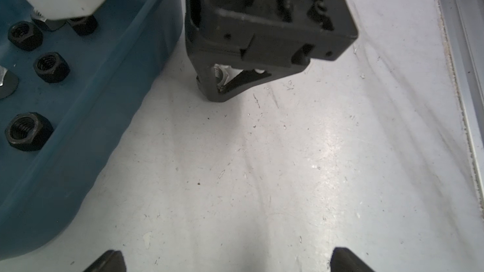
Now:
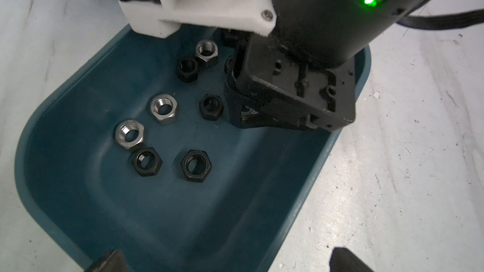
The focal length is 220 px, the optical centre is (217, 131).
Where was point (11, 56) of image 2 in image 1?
out of view
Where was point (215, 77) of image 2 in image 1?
[62, 36]
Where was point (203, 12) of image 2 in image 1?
moved
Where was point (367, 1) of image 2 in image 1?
moved
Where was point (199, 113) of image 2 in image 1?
[39, 77]
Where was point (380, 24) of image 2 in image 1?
moved
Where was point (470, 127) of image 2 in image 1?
[361, 23]
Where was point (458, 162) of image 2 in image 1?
[350, 60]
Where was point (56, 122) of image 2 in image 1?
out of view
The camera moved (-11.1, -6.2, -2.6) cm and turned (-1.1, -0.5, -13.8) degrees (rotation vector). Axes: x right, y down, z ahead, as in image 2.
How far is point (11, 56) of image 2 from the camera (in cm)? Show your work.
In image 1: out of view, so can't triangulate
Depth ≈ 20.7 cm
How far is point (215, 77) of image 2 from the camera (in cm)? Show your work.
In image 1: (62, 36)
Lens distortion: small, but non-square pixels can throw off triangulation
Depth ≈ 21.9 cm
